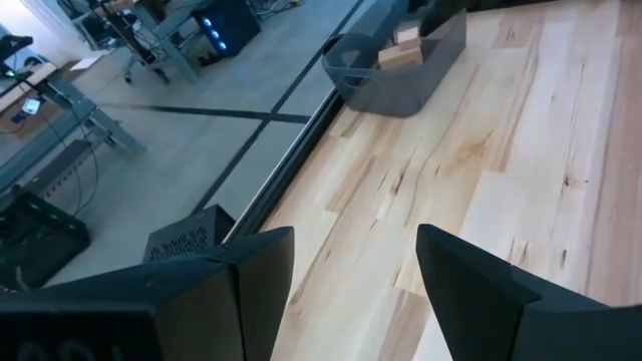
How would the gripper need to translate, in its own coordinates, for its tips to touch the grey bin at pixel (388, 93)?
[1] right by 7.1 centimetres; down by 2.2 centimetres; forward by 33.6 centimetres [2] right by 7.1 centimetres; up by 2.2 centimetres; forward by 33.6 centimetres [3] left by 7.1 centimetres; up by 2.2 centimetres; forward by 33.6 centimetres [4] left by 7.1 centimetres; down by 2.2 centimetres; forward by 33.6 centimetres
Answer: 2
